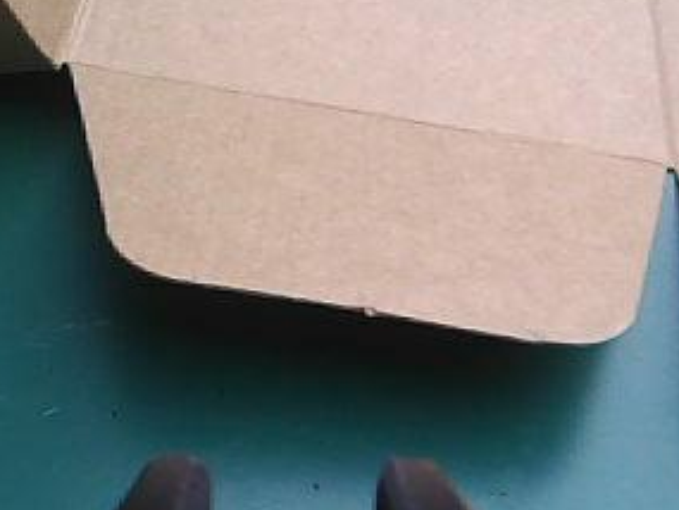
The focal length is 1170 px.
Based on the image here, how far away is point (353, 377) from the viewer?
0.988ft

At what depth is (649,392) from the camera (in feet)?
1.000

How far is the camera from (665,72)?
0.385m

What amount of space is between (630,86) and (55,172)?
18.1cm

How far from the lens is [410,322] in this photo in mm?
313

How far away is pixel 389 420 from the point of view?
0.965 ft

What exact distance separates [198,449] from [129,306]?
0.047 metres

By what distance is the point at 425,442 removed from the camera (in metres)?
0.291

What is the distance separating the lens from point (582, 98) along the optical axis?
37.4 cm

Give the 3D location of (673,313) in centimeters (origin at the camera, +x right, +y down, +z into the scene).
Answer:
(8.9, 1.6, 32.1)

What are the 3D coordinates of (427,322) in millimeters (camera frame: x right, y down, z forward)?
(21, 17, 288)

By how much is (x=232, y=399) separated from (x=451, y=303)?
6.0cm

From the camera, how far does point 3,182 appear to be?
0.334 m

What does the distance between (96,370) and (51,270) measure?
1.40 inches

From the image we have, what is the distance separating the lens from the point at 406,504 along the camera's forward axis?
0.353 feet

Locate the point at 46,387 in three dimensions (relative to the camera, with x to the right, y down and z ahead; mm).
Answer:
(-74, 33, 293)

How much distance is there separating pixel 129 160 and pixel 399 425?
0.327 feet
